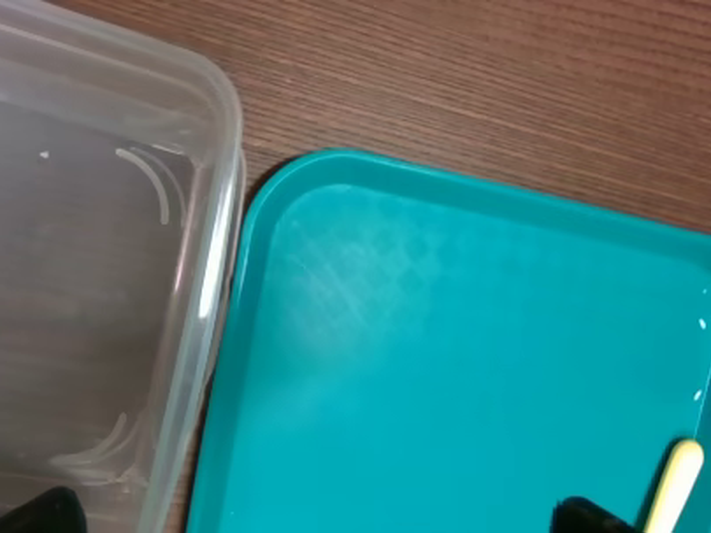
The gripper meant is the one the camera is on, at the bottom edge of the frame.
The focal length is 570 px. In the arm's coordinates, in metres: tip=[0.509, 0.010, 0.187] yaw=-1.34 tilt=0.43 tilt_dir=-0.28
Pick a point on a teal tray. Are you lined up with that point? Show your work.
Teal tray: at (490, 334)
Going straight down, the gripper lands at: (232, 356)
Error right in the picture ≈ 0.136 m
Error up in the picture ≈ 0.008 m
Picture right, in the arm's axes = (cos(yaw), sin(yaw)) = (cos(-1.34), sin(-1.34)) = (0.229, -0.973)
Picture up, in the arm's axes = (-sin(yaw), cos(yaw)) = (0.973, 0.229)
Move = error right · picture right + error up · picture up = 0.136 · (0.229, -0.973) + 0.008 · (0.973, 0.229) = (0.039, -0.130) m
Target = tip + move = (0.509, 0.010) + (0.039, -0.130) = (0.548, -0.120) m
Distance to move = √(0.039² + (-0.130)²) = 0.136 m
Lined up (within 0.02 m)? 0.136 ≥ 0.02, so no
